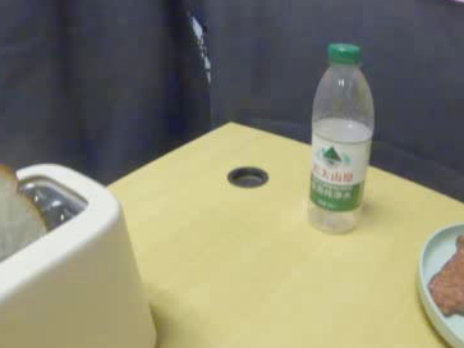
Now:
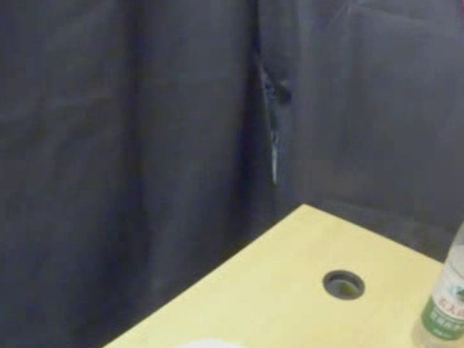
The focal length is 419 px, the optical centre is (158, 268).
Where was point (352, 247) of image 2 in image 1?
[265, 151]
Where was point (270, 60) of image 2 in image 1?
[190, 3]
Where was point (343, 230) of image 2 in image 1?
[262, 140]
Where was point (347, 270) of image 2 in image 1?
[253, 167]
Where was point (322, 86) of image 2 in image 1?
[235, 18]
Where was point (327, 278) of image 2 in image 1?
[234, 174]
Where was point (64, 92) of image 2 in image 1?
[4, 43]
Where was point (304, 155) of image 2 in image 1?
[223, 80]
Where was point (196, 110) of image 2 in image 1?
[123, 50]
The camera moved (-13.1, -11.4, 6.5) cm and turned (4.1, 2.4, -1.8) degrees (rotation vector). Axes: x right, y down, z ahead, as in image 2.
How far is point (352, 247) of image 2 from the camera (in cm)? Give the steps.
Match in image 1: (265, 151)
Lens distortion: too large to triangulate
Estimated depth ≈ 52.8 cm
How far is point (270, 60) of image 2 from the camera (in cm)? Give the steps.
Match in image 1: (190, 3)
Lens distortion: too large to triangulate
Estimated depth ≈ 57.4 cm
